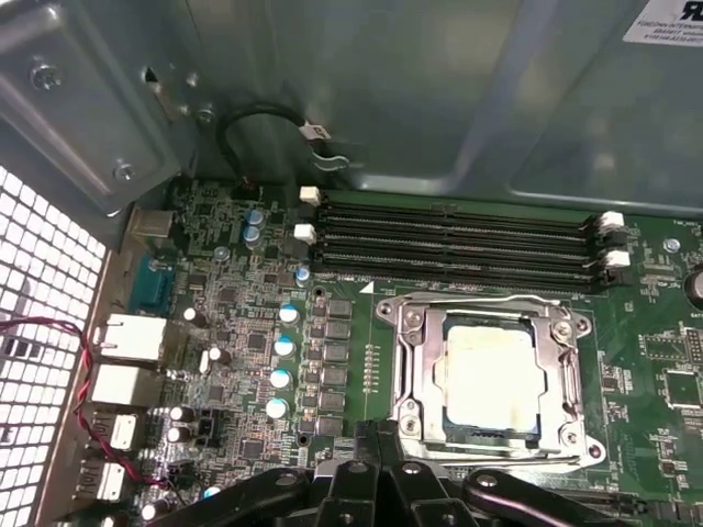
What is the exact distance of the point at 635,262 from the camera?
8.69 inches

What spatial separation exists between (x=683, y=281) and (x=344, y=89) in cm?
19.4

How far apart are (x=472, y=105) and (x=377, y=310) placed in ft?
0.321

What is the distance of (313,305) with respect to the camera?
0.680 ft

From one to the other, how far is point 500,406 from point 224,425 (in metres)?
0.120

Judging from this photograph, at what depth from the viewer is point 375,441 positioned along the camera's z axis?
0.131 m

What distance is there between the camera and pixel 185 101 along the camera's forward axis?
16.6cm

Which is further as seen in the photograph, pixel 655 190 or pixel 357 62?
pixel 655 190

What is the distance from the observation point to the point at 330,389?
7.58 inches

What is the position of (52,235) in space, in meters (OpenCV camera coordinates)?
(-0.098, -0.011, 0.142)

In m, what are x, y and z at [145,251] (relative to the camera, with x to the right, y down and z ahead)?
(-0.095, -0.008, 0.201)

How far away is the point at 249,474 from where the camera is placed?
182mm

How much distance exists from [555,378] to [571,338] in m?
0.021

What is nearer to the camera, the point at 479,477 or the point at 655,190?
the point at 479,477

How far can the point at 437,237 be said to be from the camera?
0.716 ft

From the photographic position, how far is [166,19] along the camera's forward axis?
13.8cm

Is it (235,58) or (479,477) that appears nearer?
(479,477)
